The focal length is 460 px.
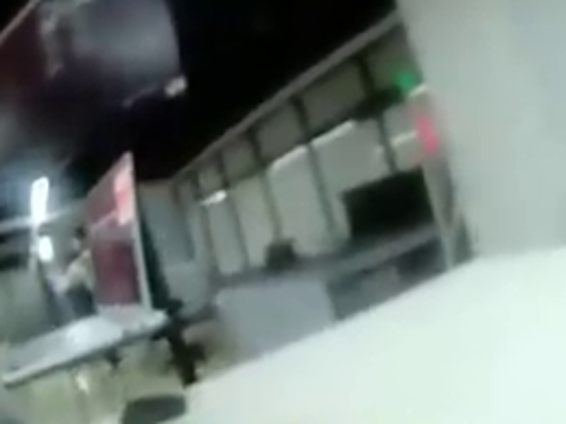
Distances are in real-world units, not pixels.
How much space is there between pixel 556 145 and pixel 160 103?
243.7cm

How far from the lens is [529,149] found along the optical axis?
8.151 feet

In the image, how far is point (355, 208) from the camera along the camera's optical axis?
3569mm

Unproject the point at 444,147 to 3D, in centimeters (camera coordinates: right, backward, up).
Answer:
(110.1, -302.0, 44.9)

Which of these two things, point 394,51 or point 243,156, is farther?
point 243,156

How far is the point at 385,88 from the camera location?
380.3 cm

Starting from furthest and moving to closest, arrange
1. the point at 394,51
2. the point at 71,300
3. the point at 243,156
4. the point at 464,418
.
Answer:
the point at 243,156, the point at 71,300, the point at 394,51, the point at 464,418

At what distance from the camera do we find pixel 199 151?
5619 millimetres

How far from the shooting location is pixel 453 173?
2983mm

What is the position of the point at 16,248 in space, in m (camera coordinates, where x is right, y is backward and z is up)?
(-2.933, -4.465, -0.364)

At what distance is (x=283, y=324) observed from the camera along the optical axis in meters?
2.514

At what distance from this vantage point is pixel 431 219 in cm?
299.5

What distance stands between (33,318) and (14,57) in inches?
169.62

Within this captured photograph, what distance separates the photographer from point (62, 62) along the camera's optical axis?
2.409 ft

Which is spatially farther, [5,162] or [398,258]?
[398,258]

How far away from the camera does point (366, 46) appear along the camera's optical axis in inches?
153.53

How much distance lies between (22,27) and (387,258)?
220.6 cm

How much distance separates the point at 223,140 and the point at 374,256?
3.504 metres

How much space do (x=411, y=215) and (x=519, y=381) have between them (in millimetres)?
2830

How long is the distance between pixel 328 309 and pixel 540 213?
1.423 meters

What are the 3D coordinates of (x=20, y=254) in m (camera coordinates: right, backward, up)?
(-2.883, -4.476, -0.435)

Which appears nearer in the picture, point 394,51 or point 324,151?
point 394,51

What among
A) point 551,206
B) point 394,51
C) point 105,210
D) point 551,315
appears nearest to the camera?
point 551,315
